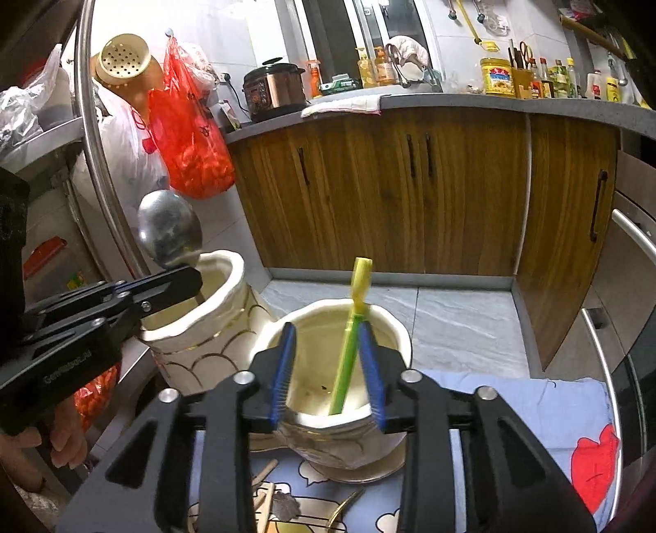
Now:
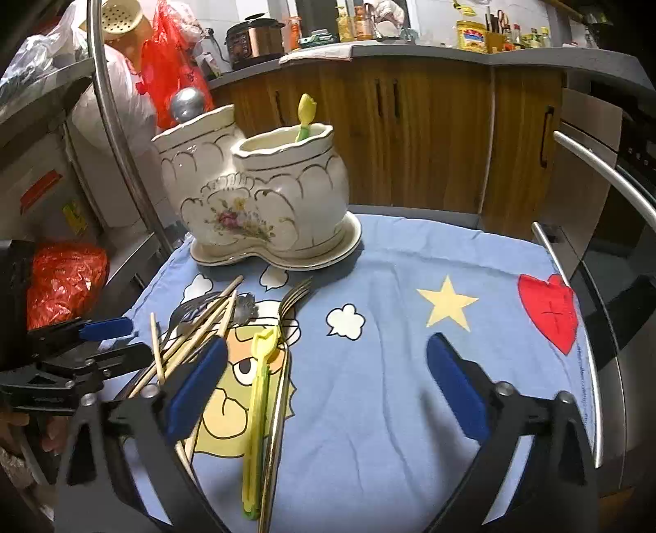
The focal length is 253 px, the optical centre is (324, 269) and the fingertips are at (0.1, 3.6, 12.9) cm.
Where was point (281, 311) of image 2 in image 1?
[328, 520]
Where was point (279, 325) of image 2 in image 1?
[326, 528]
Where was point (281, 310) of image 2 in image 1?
[328, 519]
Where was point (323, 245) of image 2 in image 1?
[374, 461]
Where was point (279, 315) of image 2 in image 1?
[328, 522]
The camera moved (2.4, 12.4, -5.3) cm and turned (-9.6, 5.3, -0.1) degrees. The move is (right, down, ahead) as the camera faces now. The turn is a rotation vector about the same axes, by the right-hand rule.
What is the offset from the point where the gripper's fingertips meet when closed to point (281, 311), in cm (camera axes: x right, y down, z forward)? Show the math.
Same point in image 1: (328, 520)
Lens distortion: too large to triangulate
Estimated depth ≈ 19.1 cm
Right of the camera ≈ -3.4 cm
Down from the camera ≈ 3.3 cm
Offset = (right, down, depth) - fingertips = (-3.4, 3.3, 19.1) - (0.1, 3.6, 12.9) = (-3.5, -0.3, 6.2) cm
Would the fingertips close on that exact spot? no
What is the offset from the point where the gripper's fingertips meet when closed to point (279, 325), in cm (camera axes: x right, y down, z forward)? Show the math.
Same point in image 1: (326, 528)
Lens distortion: too large to triangulate
Estimated depth ≈ 18.3 cm
Right of the camera ≈ -3.4 cm
Down from the camera ≈ 4.2 cm
Offset = (right, down, depth) - fingertips = (-3.4, 4.2, 18.3) - (0.1, 3.6, 12.9) = (-3.5, 0.6, 5.4) cm
Would the fingertips close on that exact spot? no
